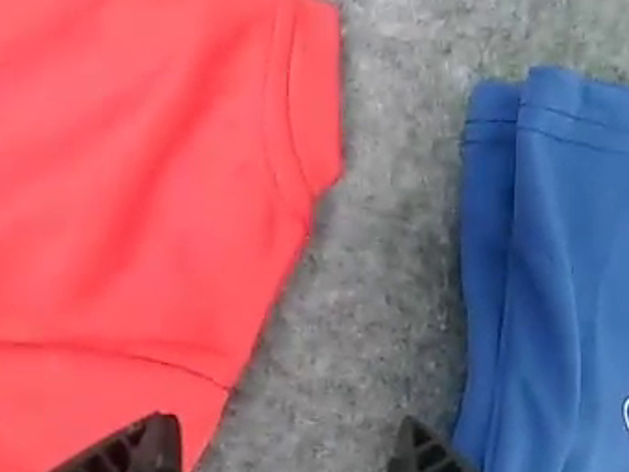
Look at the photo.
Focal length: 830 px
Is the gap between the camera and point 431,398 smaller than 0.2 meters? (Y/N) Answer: N
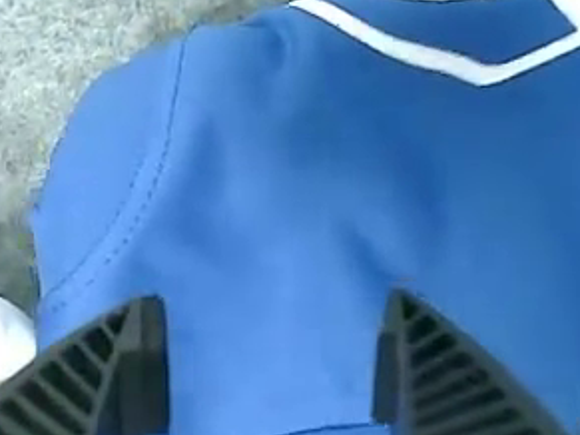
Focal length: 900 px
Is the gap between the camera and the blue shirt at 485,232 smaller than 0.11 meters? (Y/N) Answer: N
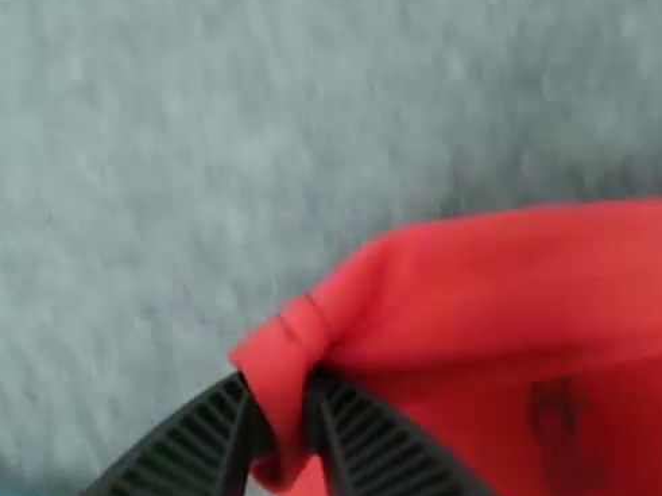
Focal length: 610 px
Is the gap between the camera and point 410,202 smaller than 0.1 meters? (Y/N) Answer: N
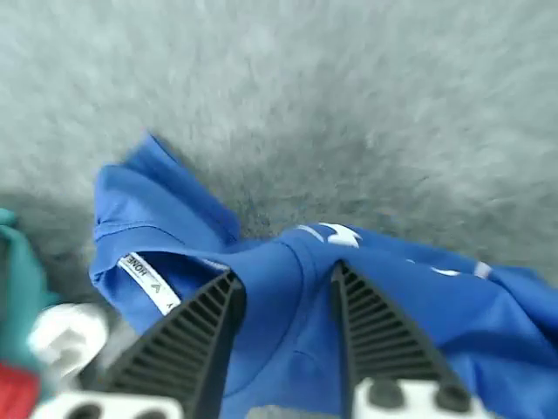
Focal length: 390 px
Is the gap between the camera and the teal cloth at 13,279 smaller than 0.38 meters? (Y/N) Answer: Y
